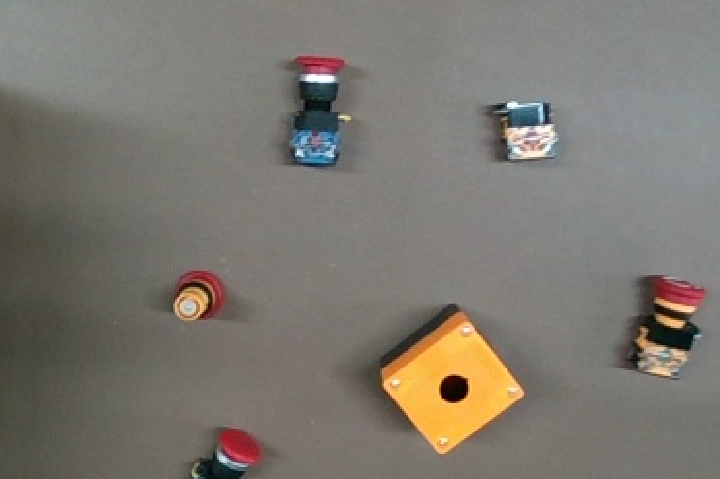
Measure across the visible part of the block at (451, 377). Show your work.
True size ≈ 7.9 cm
Edges: (405, 414), (491, 347)
Size in pixels = √((491 - 405)² + (414 - 347)²) = 109 px
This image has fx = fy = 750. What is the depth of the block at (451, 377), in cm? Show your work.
Distance = focal length × true size / size in pixels = 750 × 7.9 / 109 = 54.4 cm
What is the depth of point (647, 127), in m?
0.574
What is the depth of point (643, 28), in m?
0.562
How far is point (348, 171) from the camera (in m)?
0.581
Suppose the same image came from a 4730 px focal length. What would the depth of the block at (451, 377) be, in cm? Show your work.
Distance = focal length × true size / size in pixels = 4730 × 7.9 / 109 = 342.8 cm
